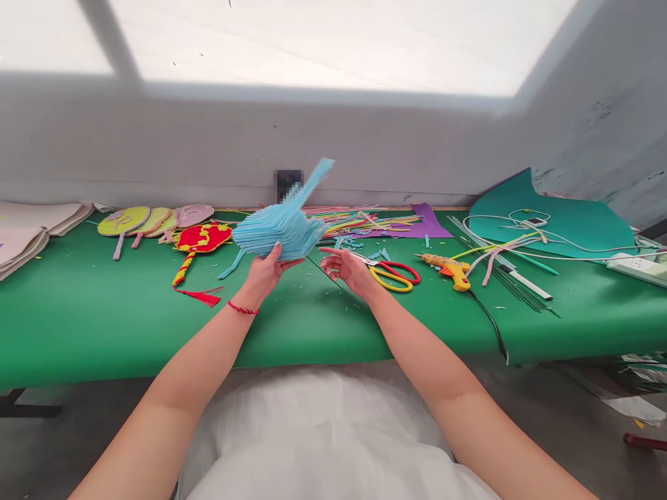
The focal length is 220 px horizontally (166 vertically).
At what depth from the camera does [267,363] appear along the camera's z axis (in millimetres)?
385

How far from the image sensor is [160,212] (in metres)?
0.580

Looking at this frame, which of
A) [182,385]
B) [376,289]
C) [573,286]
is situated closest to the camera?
[182,385]

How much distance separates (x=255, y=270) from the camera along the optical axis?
13.84 inches

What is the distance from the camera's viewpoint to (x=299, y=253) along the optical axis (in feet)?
1.258

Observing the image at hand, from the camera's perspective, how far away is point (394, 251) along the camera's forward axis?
60.0cm

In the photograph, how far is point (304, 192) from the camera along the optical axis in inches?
16.45

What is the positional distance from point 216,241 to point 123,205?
0.408m

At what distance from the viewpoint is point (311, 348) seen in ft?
1.287

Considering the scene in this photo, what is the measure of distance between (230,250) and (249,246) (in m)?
0.205

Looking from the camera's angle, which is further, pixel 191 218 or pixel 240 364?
pixel 191 218

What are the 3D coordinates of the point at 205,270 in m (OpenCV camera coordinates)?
(-0.294, 0.062, 0.465)

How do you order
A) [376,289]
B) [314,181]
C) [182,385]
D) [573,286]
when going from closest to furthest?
[182,385]
[376,289]
[314,181]
[573,286]

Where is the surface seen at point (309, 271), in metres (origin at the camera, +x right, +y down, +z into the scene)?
(-0.057, 0.064, 0.492)

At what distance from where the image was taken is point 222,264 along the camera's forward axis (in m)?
0.489

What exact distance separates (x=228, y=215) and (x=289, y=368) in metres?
0.566

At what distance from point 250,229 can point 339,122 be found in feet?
1.626

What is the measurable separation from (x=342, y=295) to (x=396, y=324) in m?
0.125

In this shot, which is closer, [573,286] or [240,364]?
[240,364]

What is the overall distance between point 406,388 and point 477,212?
771 millimetres

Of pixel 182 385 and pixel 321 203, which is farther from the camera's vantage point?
pixel 321 203

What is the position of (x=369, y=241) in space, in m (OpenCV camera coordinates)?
(0.096, -0.030, 0.620)

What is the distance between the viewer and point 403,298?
47.6 cm
